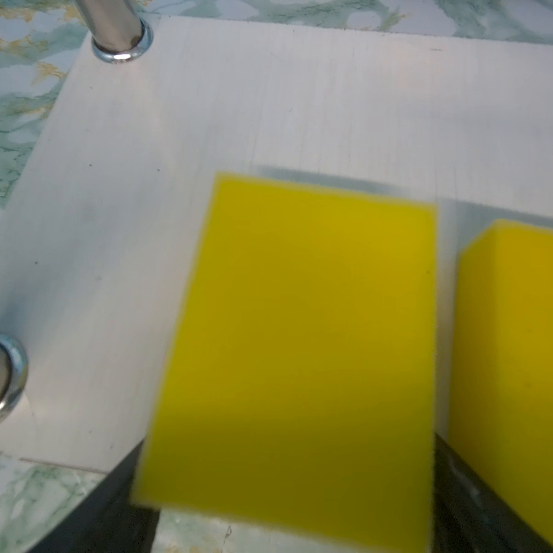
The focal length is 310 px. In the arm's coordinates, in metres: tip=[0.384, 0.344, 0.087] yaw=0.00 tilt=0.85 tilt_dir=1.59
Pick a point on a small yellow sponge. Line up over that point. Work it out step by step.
Small yellow sponge: pixel (291, 344)
Spot straight below the gripper: (285, 444)
Offset right in the image ~ 0.002 m
Offset up in the image ~ 0.025 m
Image right, in the arm's axes = (cos(yaw), sin(yaw)) = (cos(0.00), sin(0.00)) = (1.000, 0.000)
Image up, in the arm's axes = (-sin(yaw), cos(yaw)) = (0.000, 1.000)
Move = offset right * image right + offset up * image up = 0.002 * (1.000, 0.000) + 0.025 * (0.000, 1.000) = (0.002, 0.025) m
New position = tip + move = (0.384, 0.344) + (0.002, 0.025) = (0.386, 0.369) m
Distance to move = sqrt(0.002**2 + 0.025**2) = 0.025 m
Lined up already (within 0.02 m)? 0.025 >= 0.02, so no
